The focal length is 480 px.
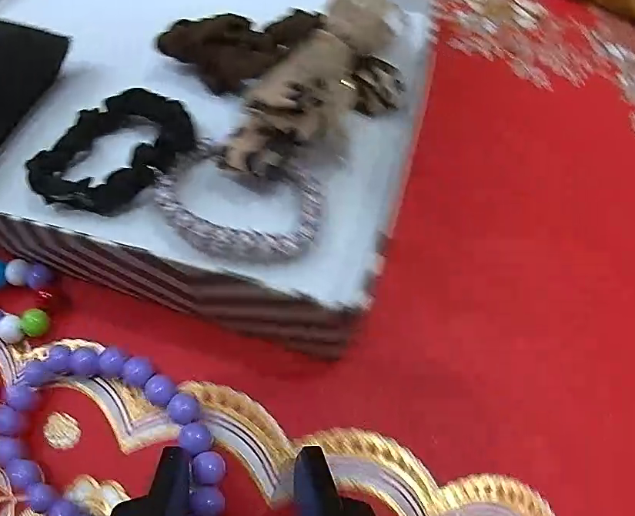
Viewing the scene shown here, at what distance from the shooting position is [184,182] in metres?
0.171

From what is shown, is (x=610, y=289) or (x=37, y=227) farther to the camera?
(x=610, y=289)

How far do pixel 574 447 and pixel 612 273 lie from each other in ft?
0.249

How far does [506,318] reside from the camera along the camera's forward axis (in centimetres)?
15.3

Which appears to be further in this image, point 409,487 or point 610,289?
point 610,289

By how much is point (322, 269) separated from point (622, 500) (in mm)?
131

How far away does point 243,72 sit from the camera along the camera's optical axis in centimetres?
18.7

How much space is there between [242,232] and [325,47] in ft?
0.273

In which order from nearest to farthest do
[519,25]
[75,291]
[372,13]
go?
[75,291]
[372,13]
[519,25]

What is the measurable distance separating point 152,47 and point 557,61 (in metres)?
0.233

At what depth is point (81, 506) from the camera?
111mm

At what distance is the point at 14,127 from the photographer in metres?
0.193

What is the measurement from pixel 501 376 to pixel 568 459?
0.036m

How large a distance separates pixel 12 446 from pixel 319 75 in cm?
15.8

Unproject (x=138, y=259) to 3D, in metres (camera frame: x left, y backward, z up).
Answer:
(0.046, -0.116, 0.000)

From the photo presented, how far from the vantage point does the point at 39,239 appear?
0.124 metres

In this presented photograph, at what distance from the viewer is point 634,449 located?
0.429ft

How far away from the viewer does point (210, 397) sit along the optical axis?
5.20 inches

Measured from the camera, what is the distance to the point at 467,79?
225 mm

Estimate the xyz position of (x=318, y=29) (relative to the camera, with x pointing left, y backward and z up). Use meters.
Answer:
(-0.004, -0.191, 0.100)

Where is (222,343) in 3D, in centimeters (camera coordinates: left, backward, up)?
(2.9, -14.1, -2.6)

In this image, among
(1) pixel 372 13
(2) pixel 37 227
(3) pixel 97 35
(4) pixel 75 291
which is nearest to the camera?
(2) pixel 37 227
